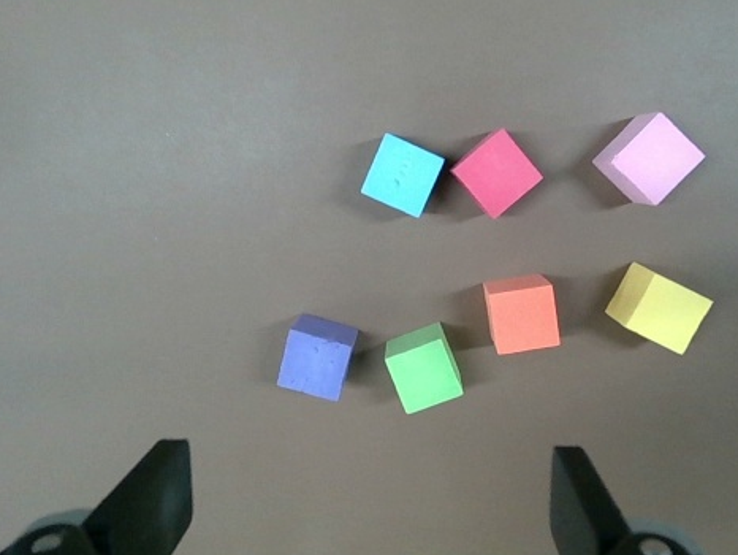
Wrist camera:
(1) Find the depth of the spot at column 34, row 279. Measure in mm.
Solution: Approximately 666 mm
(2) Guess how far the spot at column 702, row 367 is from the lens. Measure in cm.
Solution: Approximately 63.2 cm
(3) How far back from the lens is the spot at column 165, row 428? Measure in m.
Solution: Approximately 0.689 m
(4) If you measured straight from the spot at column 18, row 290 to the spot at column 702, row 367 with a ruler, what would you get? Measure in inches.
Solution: Approximately 28.7 in
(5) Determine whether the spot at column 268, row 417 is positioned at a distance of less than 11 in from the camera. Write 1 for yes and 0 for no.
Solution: 0
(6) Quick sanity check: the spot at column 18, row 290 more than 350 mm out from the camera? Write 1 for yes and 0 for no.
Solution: 1
